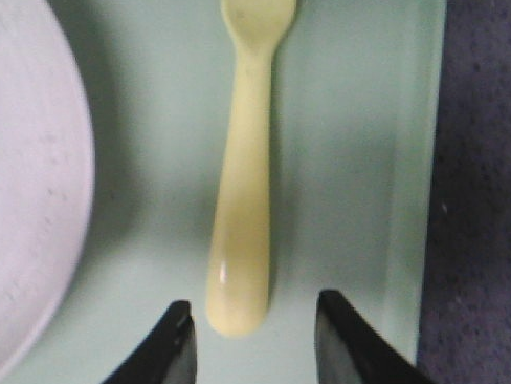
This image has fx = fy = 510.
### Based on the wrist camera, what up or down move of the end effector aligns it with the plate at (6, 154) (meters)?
0.022 up

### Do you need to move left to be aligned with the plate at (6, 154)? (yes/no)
Yes

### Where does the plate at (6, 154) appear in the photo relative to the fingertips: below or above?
Above

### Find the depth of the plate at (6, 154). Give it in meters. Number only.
0.173

